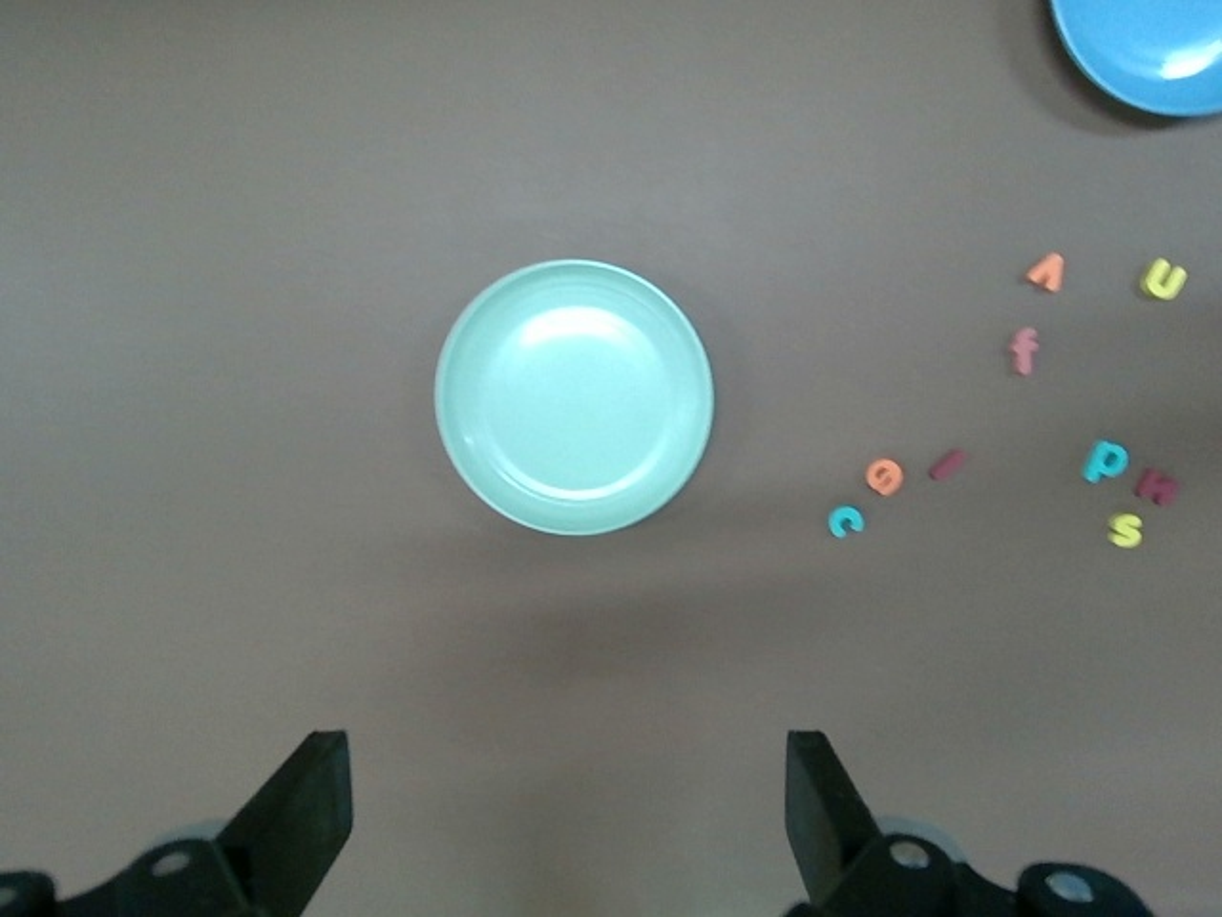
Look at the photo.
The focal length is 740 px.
The green plate at 573,396 is at a depth of 548 millimeters.
The green plate at 573,396 is roughly 201 millimeters across.
